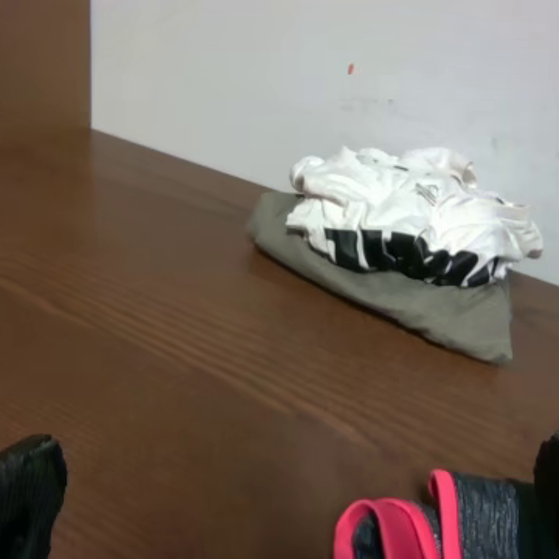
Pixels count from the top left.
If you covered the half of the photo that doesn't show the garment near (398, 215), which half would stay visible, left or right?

right

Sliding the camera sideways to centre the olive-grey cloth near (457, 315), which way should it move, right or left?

right

